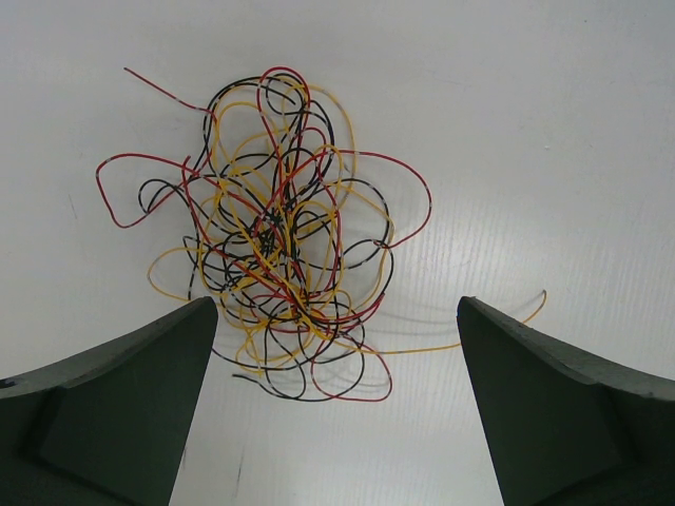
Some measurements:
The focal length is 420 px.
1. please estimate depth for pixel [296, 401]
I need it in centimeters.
It's about 29.0 cm away.
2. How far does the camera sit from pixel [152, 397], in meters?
The camera is 0.100 m from pixel [152, 397].
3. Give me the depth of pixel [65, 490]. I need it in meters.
0.072 m from the camera.
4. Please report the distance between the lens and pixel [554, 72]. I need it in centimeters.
I'd say 26.8 cm.
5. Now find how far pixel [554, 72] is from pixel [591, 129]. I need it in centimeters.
About 4.5 cm.
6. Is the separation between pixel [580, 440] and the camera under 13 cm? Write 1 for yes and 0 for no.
1
